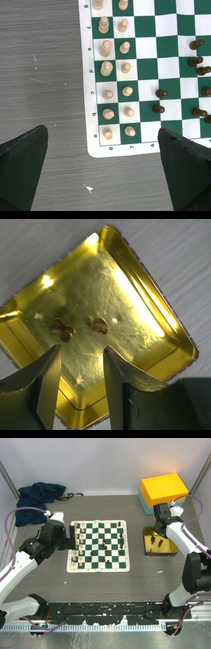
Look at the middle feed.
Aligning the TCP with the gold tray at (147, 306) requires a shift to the right.
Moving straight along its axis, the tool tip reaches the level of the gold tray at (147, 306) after 3.7in.
